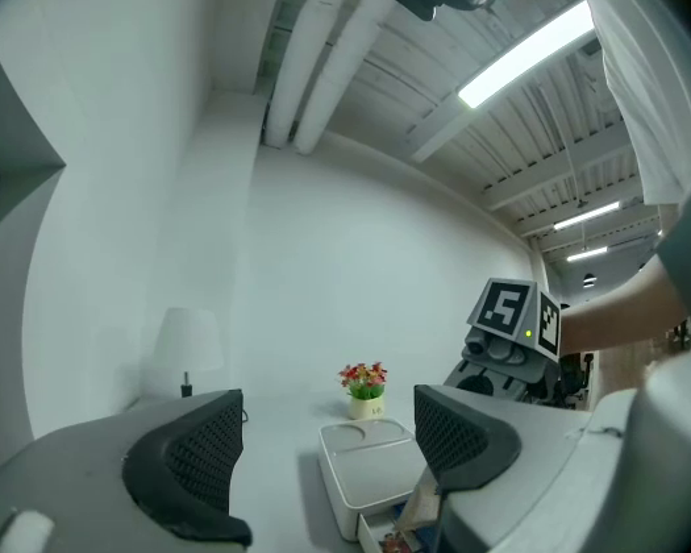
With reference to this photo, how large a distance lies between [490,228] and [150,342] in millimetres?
3920

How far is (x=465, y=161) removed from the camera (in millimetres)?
2180

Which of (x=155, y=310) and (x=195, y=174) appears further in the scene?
(x=195, y=174)

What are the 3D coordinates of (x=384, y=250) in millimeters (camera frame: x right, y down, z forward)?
(316, -206, 1582)

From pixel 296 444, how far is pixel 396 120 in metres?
2.472

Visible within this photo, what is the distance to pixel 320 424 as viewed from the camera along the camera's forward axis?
546mm

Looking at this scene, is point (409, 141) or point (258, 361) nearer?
point (258, 361)

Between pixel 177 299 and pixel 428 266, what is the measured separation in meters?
1.882

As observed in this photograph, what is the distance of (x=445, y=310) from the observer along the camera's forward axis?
1.828 meters

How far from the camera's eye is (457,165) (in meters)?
2.258

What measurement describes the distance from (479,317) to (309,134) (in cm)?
154.6

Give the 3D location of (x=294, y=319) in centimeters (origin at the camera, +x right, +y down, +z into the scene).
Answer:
(-30.3, 25.5, 113.7)

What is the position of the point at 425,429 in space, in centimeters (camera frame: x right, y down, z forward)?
(3.6, 6.6, 7.0)

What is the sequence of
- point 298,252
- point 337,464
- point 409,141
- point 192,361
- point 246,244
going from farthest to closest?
point 409,141 > point 298,252 > point 246,244 > point 192,361 > point 337,464

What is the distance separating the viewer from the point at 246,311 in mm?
1015

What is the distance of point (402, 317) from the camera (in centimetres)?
153.8

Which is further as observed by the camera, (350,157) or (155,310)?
(350,157)

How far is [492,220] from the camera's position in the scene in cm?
279.7

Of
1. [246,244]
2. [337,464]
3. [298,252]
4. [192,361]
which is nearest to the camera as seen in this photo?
[337,464]

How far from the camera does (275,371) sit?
1.016 meters

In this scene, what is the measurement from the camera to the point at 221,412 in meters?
0.059

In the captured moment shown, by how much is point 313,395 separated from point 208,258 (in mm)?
786

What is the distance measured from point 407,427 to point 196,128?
69.30 inches
